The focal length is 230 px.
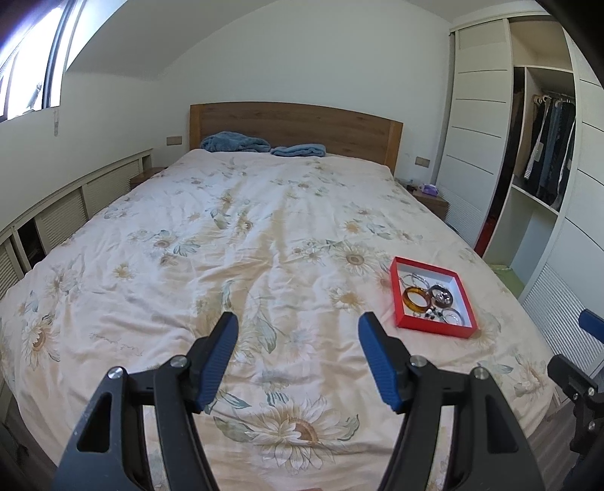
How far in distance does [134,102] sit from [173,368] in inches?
87.08

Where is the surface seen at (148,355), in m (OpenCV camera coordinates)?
(-0.247, 0.165, 0.293)

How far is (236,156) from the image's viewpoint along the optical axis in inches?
56.92

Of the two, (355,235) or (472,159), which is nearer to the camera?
(355,235)

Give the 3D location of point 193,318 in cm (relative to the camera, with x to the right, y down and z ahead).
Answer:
(-18.4, 11.1, 36.2)

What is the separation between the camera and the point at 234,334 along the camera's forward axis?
0.112 metres

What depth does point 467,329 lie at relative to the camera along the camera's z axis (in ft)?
1.279

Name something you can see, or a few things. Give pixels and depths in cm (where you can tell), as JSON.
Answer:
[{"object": "open wardrobe", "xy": [544, 170]}, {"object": "amber bangle", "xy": [416, 300]}, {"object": "wooden headboard", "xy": [298, 125], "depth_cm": 171.6}, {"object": "dark bangle", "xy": [442, 295]}, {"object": "nightstand", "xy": [430, 202], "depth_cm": 176.1}, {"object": "shallow red tray", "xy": [395, 295], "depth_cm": 47.7}]

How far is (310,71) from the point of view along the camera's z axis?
1510 millimetres

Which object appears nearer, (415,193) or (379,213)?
(379,213)

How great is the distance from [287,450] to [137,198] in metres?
1.154

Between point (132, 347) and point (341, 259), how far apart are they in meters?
0.521

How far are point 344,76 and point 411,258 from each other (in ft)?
5.832

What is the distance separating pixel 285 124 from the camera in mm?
1707

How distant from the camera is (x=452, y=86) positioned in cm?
145.8

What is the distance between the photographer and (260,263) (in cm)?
55.5

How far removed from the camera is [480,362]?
0.331 m

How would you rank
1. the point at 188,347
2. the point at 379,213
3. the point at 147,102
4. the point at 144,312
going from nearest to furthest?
the point at 188,347 < the point at 144,312 < the point at 379,213 < the point at 147,102
